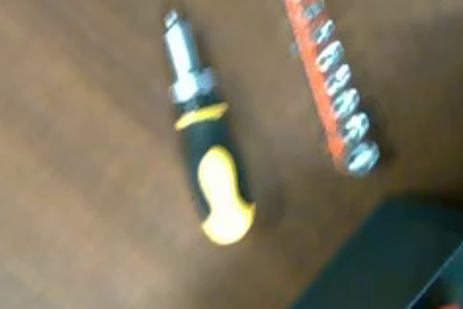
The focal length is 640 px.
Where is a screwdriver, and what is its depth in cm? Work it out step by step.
Pixel: (215, 173)
Opposite edges: (172, 10), (235, 242)
Size in the image = √((235 − 172)² + (242 − 10)²) = 240 px
Actual size ≈ 12.1 cm
Depth = focal length × actual size ÷ size in the image = 640 × 12.1 ÷ 240 = 32.3 cm
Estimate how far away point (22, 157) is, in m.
0.323
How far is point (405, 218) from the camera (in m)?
0.334
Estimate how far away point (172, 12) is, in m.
0.328
